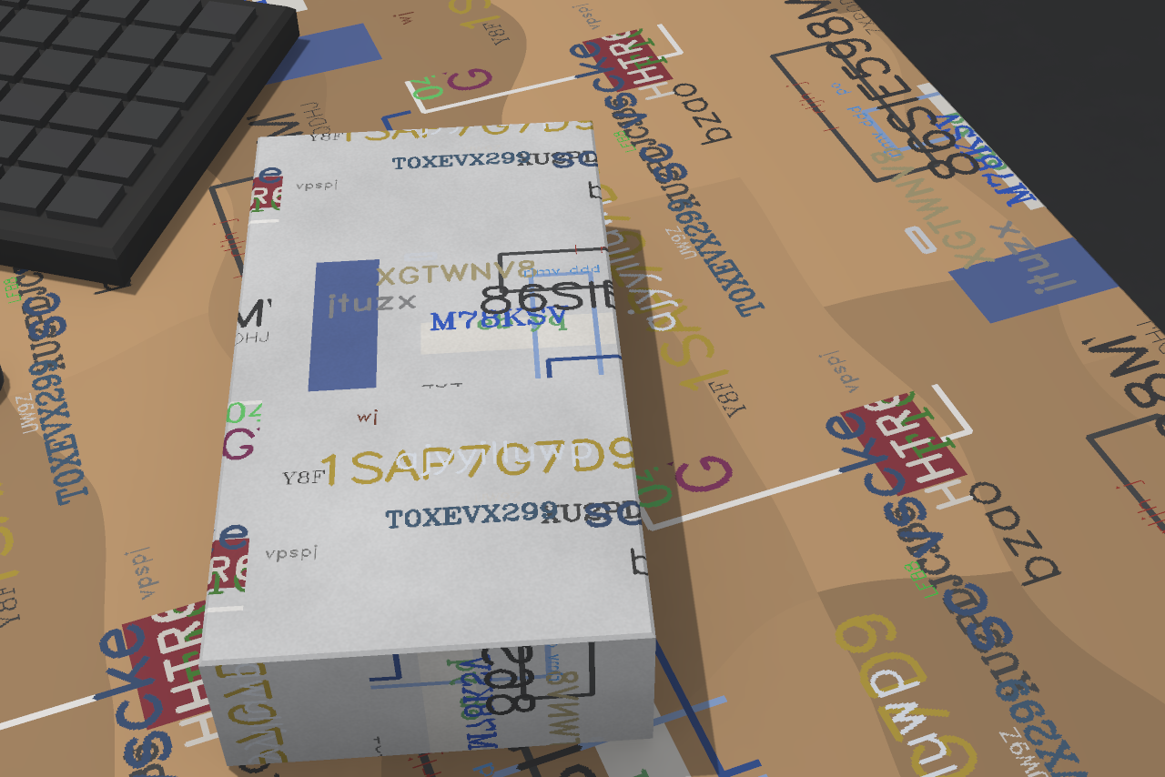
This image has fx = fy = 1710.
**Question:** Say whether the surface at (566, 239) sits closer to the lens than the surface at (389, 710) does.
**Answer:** Nope.

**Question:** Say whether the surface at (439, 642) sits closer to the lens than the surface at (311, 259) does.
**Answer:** Yep.

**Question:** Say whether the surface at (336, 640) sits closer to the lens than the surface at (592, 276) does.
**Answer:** Yep.

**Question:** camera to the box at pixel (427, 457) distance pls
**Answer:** Approx. 37.9 centimeters.

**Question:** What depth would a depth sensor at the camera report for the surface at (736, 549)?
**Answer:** Approx. 40.7 centimeters.

